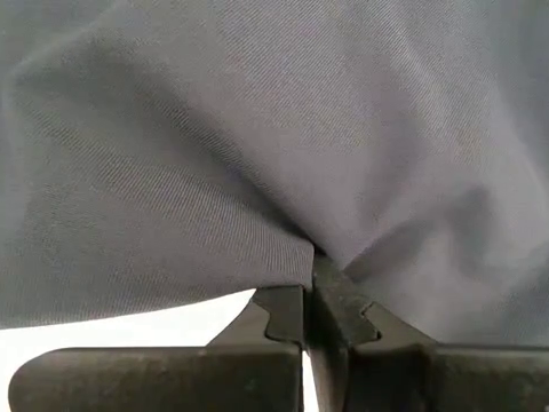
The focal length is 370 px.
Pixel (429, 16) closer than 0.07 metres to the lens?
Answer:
No
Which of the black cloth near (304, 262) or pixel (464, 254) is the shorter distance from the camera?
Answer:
The black cloth near (304, 262)
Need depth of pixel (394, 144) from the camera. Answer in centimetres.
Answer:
10.9 centimetres
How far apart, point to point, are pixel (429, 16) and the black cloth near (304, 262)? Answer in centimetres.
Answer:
8.2 centimetres
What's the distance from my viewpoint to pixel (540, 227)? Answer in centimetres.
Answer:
12.6 centimetres
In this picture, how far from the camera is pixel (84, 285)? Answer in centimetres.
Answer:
9.5 centimetres
